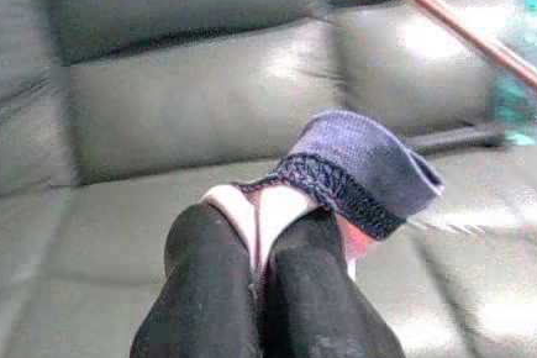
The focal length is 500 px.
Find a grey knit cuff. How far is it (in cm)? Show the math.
Location: (361, 173)
Opposite edges: (332, 208), (365, 117)
Apparent size = √((365 - 332)² + (208 - 117)²) = 97 px
True size ≈ 1.8 cm
Depth = focal length · true size / apparent size = 500 · 1.8 / 97 = 9.3 cm
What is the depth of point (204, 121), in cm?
89.0
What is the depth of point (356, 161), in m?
0.088
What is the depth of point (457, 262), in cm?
61.9
